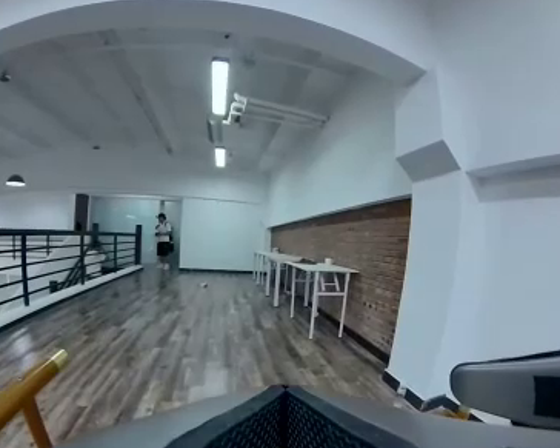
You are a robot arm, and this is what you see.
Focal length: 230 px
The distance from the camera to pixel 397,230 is 1.9 metres.
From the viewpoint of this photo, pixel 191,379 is 1.3 metres away.
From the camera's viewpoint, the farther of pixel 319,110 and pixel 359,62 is pixel 319,110.
